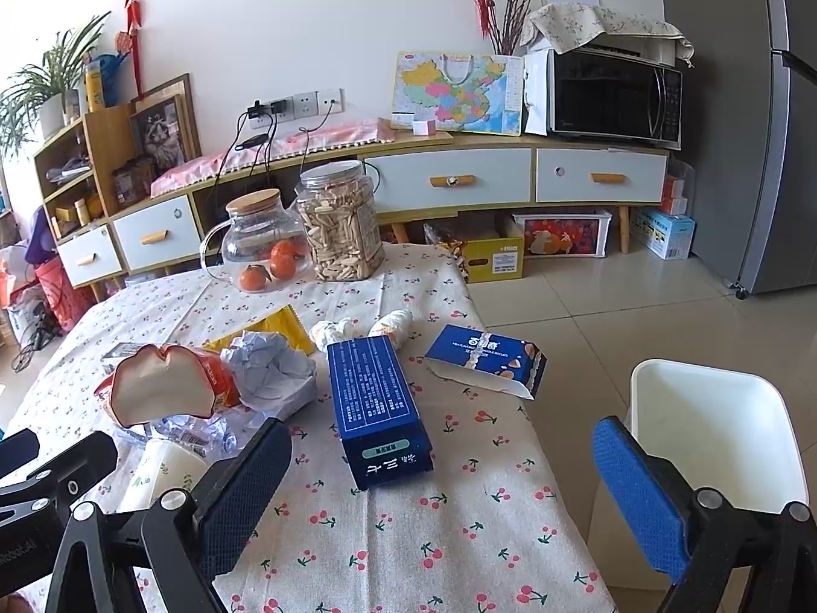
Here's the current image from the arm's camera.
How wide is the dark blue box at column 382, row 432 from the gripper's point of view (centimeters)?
5.7 centimeters

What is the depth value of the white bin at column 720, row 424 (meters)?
0.392 meters

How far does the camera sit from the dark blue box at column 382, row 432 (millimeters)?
236 millimeters

